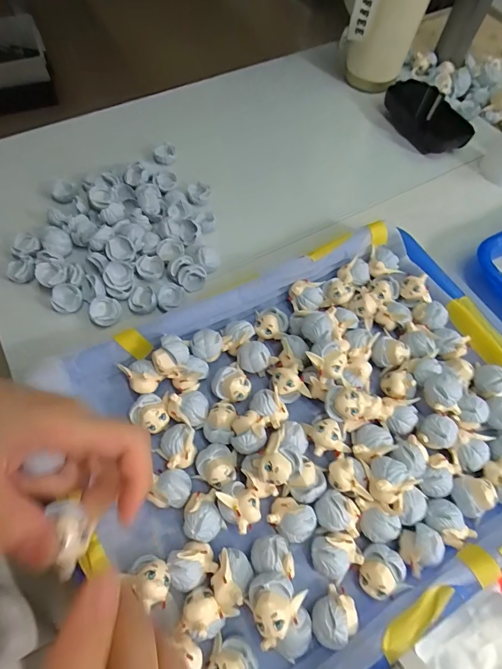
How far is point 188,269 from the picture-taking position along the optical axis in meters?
0.305

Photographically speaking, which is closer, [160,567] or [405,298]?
[160,567]

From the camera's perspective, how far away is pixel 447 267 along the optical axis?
1.167ft

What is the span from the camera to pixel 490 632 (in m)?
0.214

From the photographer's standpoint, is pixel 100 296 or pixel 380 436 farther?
pixel 100 296

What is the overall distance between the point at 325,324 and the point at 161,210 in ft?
0.631

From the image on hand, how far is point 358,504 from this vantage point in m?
0.235

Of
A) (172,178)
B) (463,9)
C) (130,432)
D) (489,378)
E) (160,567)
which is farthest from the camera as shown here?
(463,9)

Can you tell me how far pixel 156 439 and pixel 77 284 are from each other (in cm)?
14.7

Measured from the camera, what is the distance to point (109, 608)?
0.395ft

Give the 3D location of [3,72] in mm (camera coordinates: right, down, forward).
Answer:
(-949, -1003, 1384)

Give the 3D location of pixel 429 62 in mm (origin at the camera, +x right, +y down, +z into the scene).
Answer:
(233, -356, 473)

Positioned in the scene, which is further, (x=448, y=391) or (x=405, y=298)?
(x=405, y=298)

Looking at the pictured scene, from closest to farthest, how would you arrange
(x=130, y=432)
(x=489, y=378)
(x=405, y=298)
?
(x=130, y=432), (x=489, y=378), (x=405, y=298)

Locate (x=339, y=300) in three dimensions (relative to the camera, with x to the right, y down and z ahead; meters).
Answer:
(0.074, -0.028, 0.299)

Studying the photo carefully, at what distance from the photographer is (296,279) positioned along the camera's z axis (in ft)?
0.985

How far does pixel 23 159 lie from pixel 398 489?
22.58 inches

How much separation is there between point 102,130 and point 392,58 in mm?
370

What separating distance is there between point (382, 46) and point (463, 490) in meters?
0.477

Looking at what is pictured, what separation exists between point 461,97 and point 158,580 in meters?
0.598

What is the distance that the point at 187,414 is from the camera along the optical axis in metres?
0.250

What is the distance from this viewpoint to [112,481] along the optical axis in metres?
0.189

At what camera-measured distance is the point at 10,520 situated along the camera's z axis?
146 millimetres
